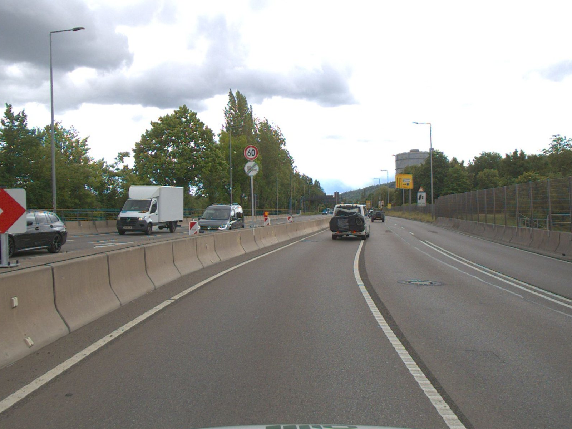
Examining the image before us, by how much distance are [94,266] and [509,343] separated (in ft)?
18.8

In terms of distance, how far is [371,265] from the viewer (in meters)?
16.9

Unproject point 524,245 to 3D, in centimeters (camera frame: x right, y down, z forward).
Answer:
(1126, 139, 2734)

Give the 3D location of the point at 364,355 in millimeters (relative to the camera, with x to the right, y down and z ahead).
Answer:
(855, 1478, 6352)

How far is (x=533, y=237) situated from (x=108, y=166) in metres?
35.8

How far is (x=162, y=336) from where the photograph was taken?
7003 mm

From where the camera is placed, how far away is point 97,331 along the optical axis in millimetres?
7289

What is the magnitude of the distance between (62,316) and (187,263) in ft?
22.4

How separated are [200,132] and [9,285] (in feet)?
189

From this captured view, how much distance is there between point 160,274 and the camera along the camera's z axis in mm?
11617

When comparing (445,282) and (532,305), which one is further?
(445,282)

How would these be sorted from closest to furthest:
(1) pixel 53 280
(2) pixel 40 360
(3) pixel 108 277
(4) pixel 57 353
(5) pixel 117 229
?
1. (2) pixel 40 360
2. (4) pixel 57 353
3. (1) pixel 53 280
4. (3) pixel 108 277
5. (5) pixel 117 229

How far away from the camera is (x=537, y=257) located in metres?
20.9

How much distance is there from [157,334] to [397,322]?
3.35m

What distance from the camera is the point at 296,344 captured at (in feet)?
22.5

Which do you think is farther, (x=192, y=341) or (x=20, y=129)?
(x=20, y=129)

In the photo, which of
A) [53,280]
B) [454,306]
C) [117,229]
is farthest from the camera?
[117,229]

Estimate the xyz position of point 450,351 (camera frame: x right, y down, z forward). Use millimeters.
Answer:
(1879, 1490, 6594)

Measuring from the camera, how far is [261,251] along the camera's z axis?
21415 mm

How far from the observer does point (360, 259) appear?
1876 centimetres

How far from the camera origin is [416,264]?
56.8 ft

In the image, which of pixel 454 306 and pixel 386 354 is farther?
pixel 454 306

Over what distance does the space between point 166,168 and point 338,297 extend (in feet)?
168
